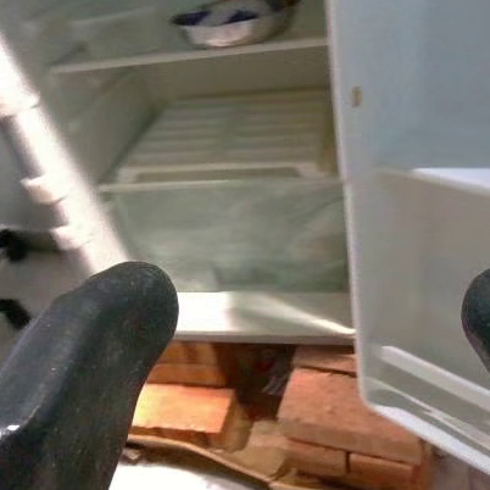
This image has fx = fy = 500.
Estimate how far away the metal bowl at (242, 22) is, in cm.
58.8
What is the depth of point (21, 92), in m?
0.595
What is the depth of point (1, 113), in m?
0.580
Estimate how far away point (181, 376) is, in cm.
91.4
